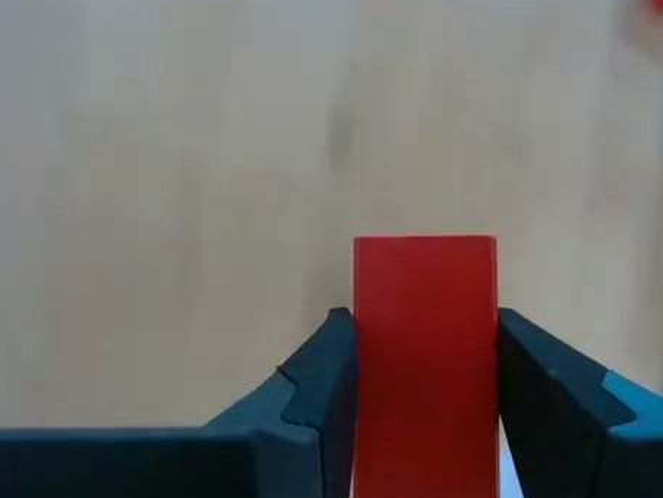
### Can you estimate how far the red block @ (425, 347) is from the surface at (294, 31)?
15.8 centimetres

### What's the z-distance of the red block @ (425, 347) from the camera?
9.0 centimetres

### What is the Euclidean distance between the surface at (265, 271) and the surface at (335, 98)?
8.1 centimetres

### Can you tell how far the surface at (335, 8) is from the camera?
20.4 centimetres

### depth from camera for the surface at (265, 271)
20.5 centimetres

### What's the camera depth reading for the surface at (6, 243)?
17.6 centimetres

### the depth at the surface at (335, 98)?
20.8 centimetres

